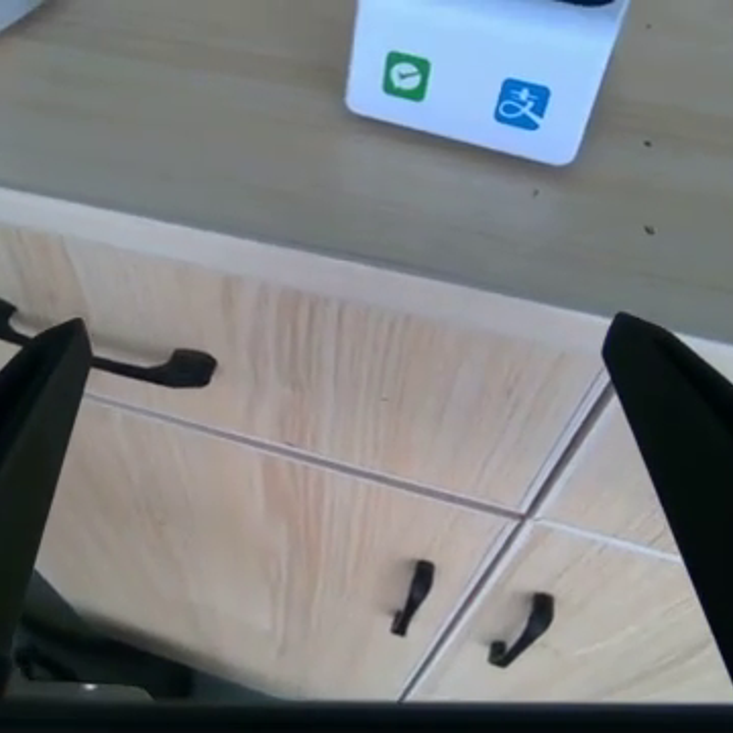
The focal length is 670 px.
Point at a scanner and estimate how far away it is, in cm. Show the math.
Location: (483, 74)
Endpoints: (347, 83), (601, 83)
Apparent span = 601 − 347 = 254 px
True span ≈ 9.3 cm
Depth = focal length × true span ÷ apparent span = 670 × 9.3 ÷ 254 = 24.5 cm
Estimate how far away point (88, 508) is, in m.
0.52
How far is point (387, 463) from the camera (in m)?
0.33
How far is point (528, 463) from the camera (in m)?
0.30
